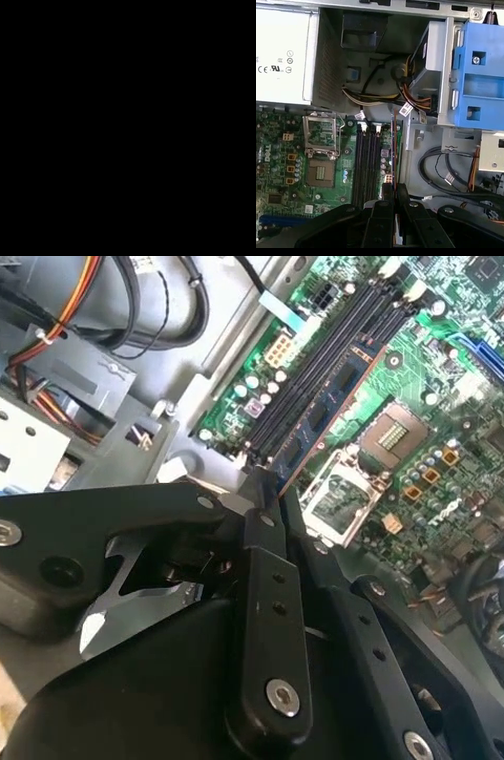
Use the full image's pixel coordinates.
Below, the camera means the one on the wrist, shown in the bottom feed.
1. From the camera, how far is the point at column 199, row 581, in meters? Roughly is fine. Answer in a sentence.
The distance from the camera to the point at column 199, row 581 is 0.11 meters.
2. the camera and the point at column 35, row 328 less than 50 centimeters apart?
yep
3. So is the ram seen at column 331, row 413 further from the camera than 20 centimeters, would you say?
nope
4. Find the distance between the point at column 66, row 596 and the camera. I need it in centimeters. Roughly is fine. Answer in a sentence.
The estimated depth of the point at column 66, row 596 from the camera is 7 centimeters.
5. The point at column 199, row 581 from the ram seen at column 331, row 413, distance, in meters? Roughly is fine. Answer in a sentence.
A string stretched from the point at column 199, row 581 to the ram seen at column 331, row 413 would measure 0.07 meters.
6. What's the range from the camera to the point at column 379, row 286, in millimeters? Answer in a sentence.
From the lens, the point at column 379, row 286 is about 245 millimeters away.
